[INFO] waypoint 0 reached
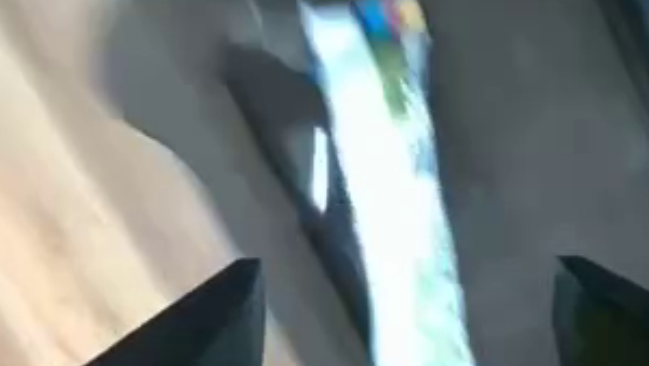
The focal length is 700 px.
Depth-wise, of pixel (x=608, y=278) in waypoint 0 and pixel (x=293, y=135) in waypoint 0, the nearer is pixel (x=608, y=278) in waypoint 0.
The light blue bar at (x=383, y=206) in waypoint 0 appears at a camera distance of 212 mm.
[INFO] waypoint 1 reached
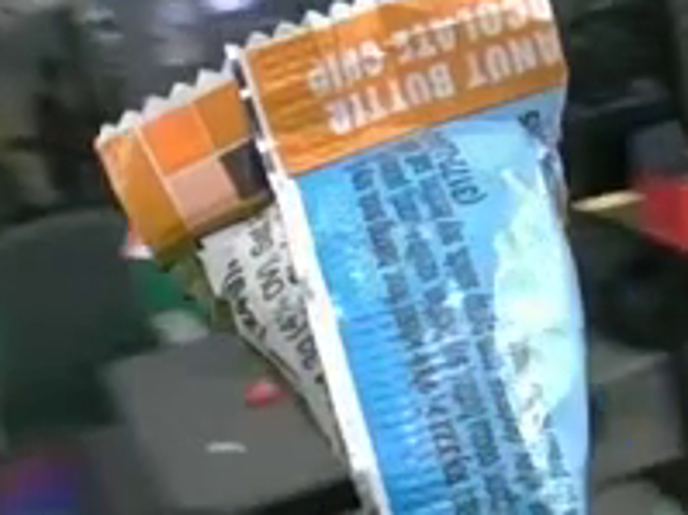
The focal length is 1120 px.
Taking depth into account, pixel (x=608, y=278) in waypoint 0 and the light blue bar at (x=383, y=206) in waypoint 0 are 119 mm apart.
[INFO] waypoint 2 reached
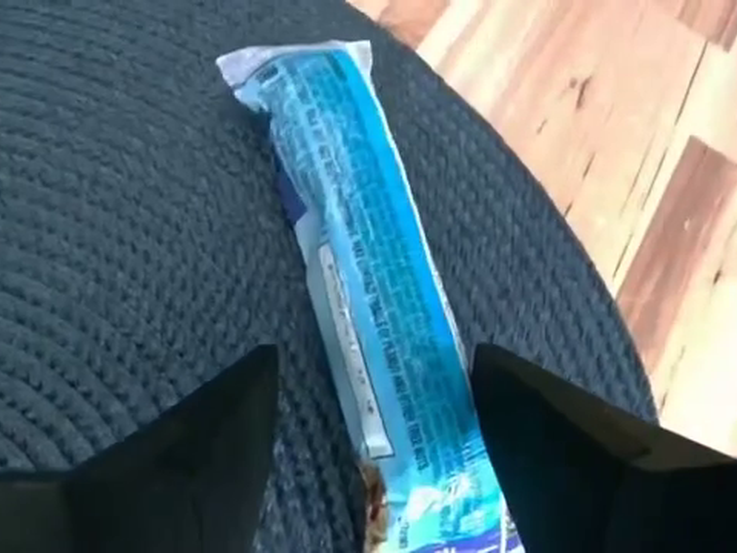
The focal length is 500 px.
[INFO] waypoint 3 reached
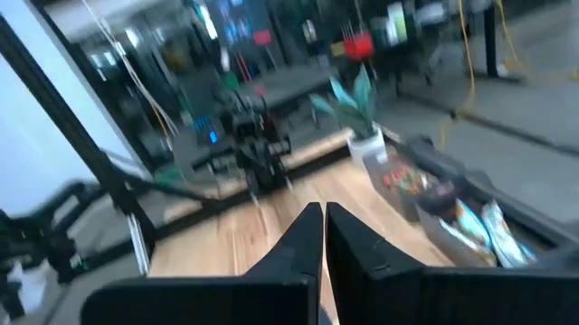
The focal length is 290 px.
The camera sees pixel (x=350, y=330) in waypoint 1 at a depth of 88 mm.
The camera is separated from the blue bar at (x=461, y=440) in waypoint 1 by 85 mm.
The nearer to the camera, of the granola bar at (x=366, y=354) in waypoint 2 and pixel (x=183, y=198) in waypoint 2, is the granola bar at (x=366, y=354) in waypoint 2.
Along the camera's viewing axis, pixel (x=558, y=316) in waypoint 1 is 89 mm out.
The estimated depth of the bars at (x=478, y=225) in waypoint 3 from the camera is 453 mm.
